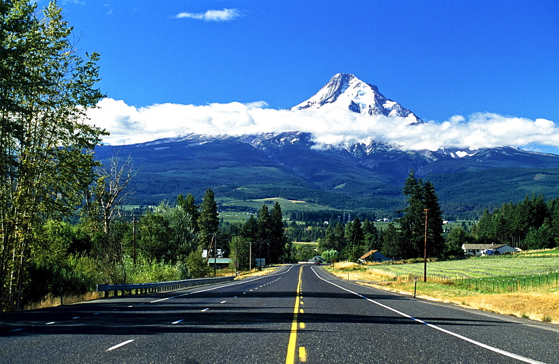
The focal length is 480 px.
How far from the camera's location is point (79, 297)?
2552 centimetres

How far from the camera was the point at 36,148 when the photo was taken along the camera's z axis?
2414 cm

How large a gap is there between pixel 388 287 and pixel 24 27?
3784 centimetres

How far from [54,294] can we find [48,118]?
1003 centimetres

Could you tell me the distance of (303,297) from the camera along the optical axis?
26.9 metres

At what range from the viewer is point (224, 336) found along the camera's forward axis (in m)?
11.7

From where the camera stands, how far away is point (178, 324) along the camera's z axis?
13789 mm

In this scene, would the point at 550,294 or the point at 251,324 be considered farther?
the point at 550,294

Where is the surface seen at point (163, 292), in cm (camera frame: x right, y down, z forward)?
(-789, 753, 3259)

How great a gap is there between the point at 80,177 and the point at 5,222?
3843 mm

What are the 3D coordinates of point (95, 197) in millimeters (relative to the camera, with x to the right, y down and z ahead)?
(-17848, 1521, 46594)

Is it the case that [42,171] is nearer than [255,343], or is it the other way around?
[255,343]

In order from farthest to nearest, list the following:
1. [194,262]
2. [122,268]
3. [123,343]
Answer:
[194,262]
[122,268]
[123,343]

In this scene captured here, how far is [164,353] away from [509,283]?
4165 centimetres

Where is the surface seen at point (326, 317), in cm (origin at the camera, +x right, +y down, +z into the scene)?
(157, 456, 1617)

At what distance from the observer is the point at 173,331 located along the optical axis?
12.4m

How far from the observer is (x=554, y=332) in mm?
13312

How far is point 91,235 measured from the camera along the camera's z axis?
49.2 meters

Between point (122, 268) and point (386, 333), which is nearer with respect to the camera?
point (386, 333)

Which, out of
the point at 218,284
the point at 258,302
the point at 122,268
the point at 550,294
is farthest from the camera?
the point at 218,284

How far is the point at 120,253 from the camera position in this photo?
36.0m

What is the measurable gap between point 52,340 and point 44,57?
54.9 ft

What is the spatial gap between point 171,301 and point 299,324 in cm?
1116
